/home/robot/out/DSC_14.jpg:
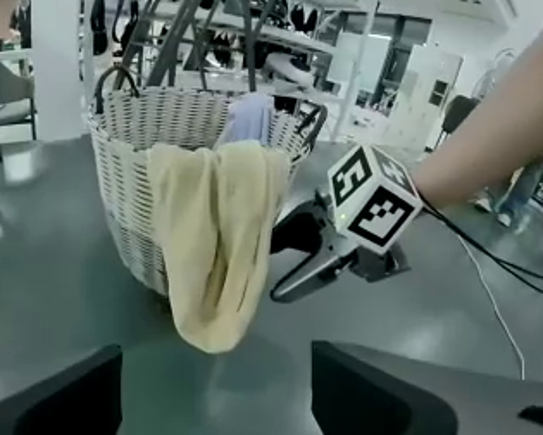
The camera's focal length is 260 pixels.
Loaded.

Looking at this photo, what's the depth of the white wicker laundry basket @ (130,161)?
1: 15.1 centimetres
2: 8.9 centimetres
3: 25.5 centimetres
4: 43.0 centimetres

3

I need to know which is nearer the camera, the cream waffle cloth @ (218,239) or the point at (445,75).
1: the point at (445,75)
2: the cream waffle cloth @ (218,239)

2

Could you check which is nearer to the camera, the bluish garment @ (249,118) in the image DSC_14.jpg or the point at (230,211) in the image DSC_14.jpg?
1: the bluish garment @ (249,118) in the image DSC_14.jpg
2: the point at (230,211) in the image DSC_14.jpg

2

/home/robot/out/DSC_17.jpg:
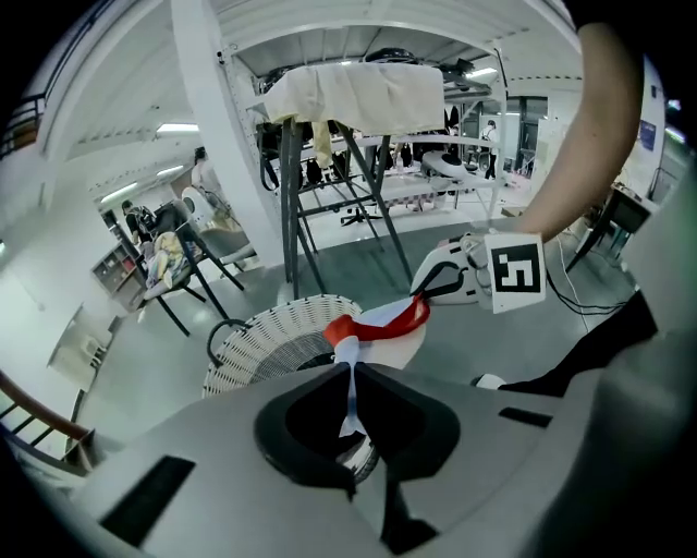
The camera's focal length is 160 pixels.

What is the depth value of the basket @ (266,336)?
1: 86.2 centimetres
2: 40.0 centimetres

2

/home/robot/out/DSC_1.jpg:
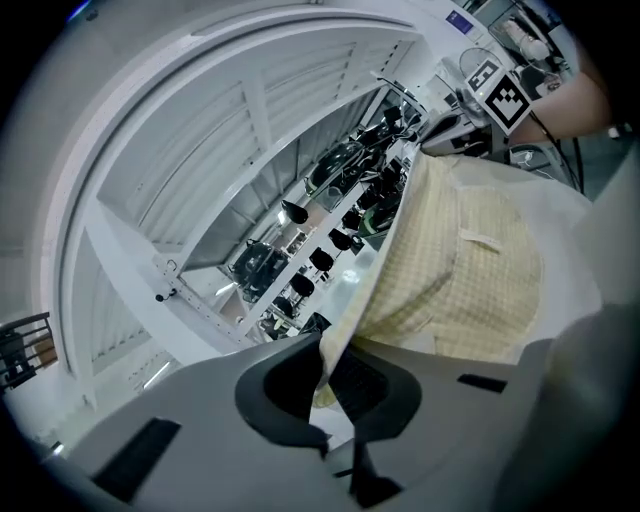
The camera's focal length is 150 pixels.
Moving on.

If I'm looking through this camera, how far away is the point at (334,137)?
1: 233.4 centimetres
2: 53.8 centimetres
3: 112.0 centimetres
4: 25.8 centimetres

3

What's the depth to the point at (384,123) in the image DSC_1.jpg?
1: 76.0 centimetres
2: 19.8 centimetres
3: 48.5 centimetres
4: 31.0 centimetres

1

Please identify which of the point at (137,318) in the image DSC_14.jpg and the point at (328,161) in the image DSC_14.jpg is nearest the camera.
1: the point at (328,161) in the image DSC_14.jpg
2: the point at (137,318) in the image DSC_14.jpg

2

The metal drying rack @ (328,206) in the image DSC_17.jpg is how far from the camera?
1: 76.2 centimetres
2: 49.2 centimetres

2

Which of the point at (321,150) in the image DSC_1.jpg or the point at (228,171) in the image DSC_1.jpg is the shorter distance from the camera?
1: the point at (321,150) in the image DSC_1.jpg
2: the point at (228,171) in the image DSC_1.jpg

1

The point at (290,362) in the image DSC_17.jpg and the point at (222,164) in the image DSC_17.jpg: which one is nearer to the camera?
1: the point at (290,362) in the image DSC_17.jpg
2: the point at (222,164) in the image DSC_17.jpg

1

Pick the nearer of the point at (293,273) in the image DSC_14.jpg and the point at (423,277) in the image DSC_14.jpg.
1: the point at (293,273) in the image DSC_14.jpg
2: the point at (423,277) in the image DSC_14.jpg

1

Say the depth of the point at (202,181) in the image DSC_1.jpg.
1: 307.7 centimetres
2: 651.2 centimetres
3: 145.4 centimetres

3

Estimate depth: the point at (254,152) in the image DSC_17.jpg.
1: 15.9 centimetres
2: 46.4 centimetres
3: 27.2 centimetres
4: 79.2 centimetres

4

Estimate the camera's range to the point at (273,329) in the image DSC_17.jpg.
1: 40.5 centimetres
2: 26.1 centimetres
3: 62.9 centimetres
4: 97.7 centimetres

1

